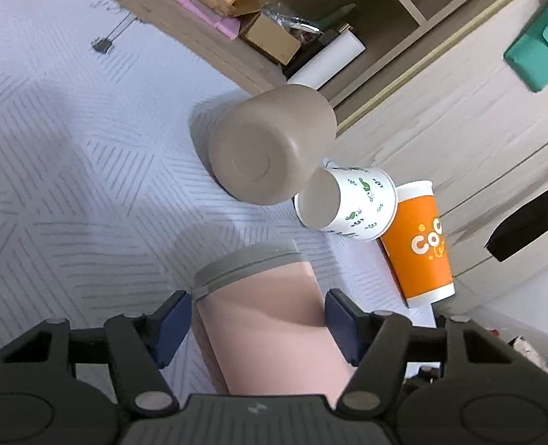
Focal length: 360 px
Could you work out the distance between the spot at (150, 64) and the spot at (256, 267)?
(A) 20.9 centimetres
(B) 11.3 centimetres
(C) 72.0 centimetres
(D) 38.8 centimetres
(A) 20.9 centimetres
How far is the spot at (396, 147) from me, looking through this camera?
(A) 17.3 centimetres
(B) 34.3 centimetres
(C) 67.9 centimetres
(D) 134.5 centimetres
(C) 67.9 centimetres
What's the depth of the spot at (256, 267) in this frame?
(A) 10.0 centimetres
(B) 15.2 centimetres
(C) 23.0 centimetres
(B) 15.2 centimetres
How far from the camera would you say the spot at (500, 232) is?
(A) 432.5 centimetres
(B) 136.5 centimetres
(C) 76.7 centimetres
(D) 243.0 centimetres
(C) 76.7 centimetres
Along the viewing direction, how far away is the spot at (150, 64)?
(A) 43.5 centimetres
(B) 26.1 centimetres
(B) 26.1 centimetres
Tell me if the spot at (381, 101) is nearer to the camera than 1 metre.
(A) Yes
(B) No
(A) Yes
